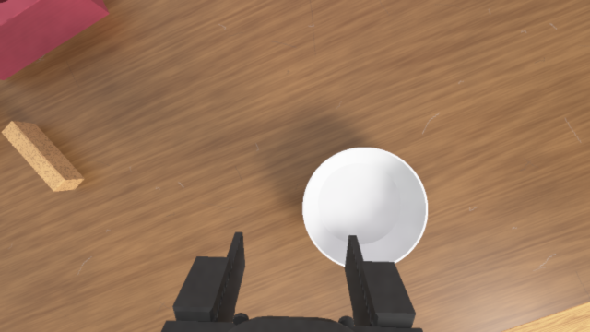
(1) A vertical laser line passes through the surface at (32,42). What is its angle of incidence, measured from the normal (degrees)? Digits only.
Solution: 90
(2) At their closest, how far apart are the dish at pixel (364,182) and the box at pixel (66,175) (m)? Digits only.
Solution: 0.184
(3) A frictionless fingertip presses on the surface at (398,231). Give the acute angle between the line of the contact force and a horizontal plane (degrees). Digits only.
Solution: 37
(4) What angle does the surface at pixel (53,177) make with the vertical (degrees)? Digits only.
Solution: 89
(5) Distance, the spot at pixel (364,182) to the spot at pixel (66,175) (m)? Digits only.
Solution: 0.230
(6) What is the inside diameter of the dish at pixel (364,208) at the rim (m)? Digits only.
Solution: 0.079
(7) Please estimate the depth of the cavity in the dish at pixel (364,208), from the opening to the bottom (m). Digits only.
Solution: 0.023
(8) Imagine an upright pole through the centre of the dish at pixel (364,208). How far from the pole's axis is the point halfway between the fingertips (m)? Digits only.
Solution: 0.046
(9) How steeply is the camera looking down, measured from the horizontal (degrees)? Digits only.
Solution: 85
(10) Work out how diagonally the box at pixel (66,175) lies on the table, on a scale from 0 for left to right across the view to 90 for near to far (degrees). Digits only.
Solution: 46
